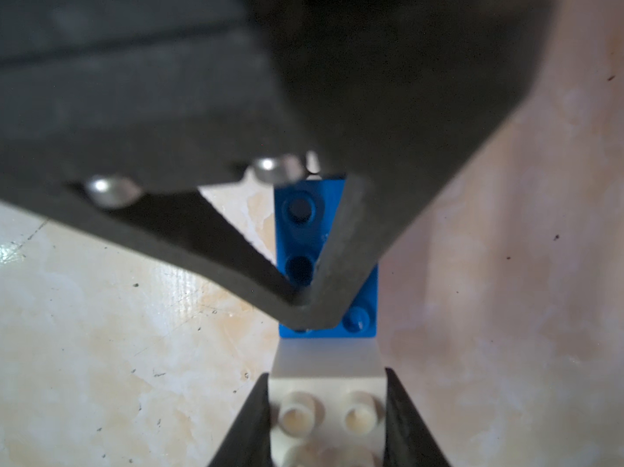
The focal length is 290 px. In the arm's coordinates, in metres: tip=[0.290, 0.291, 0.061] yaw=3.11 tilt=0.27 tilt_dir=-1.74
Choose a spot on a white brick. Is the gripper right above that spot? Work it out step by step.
White brick: pixel (325, 422)
Spot straight below the gripper: (331, 390)
Error right in the image ≈ -0.003 m
Error up in the image ≈ 0.003 m
Image right, in the arm's axes = (cos(yaw), sin(yaw)) = (cos(3.11), sin(3.11)) = (-1.000, 0.032)
Image up, in the arm's axes = (-sin(yaw), cos(yaw)) = (-0.032, -1.000)
Move = error right × image right + error up × image up = -0.003 × (-1.000, 0.032) + 0.003 × (-0.032, -1.000) = (0.003, -0.003) m
Goal = tip + move = (0.290, 0.291) + (0.003, -0.003) = (0.293, 0.288) m
Length of the move = √(0.003² + (-0.003)²) = 0.004 m
Lined up (within 0.02 m)? 0.004 < 0.02, so yes
